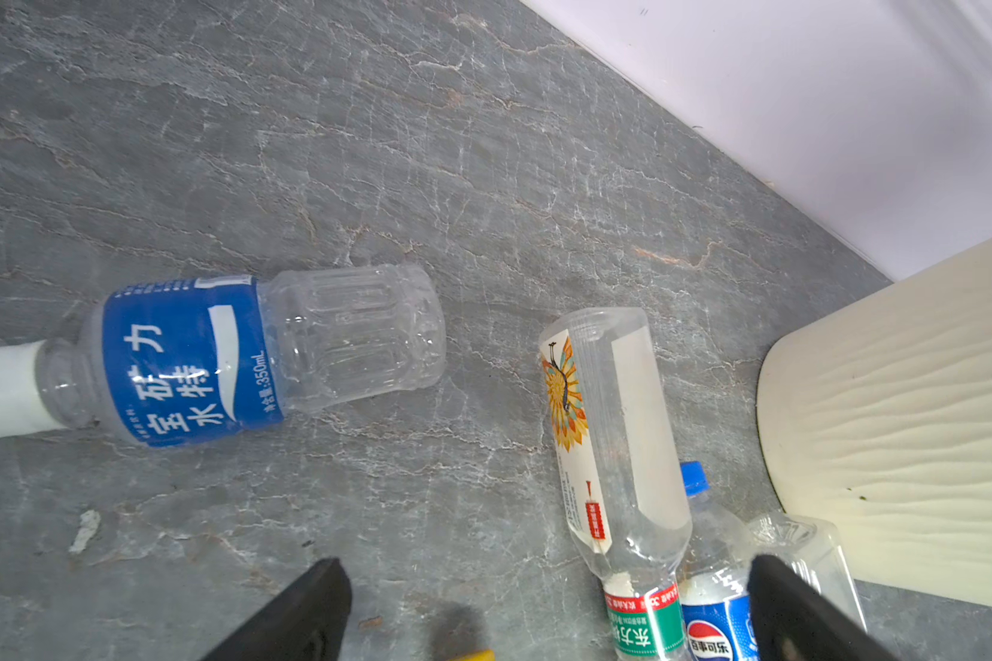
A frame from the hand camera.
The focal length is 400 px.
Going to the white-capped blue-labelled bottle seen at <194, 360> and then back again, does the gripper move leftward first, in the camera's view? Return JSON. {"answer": "yes"}
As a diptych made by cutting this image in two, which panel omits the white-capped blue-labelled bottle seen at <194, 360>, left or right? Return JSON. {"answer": "right"}
